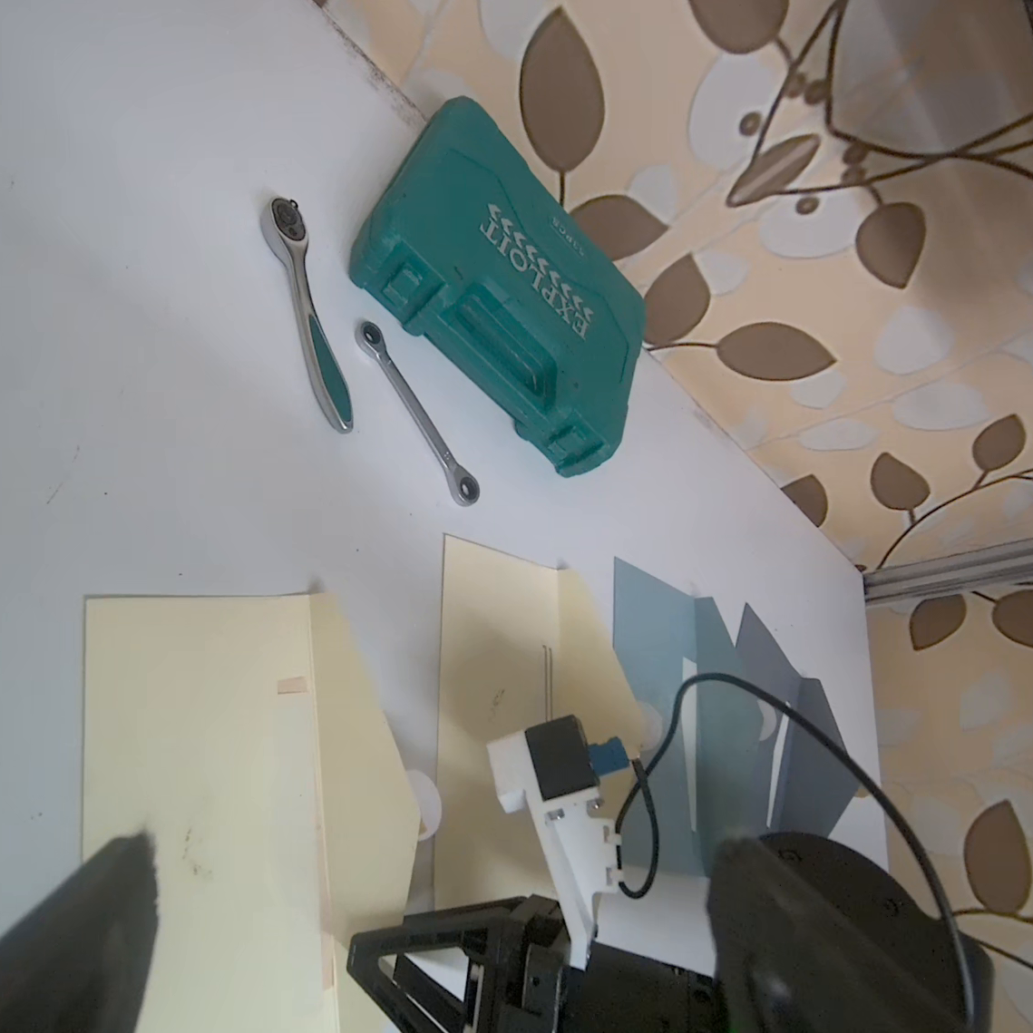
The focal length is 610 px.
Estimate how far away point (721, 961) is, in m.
0.092
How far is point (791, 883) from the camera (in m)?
0.081
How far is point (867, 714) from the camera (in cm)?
72.5
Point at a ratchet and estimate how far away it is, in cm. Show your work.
Location: (464, 488)
Edge pixels: (362, 321), (473, 502)
Apparent size = sqrt((473 - 362)^2 + (502 - 321)^2) = 212 px
Physical size ≈ 14.0 cm
Depth = focal length * physical size / apparent size = 610 * 14.0 / 212 = 40.3 cm
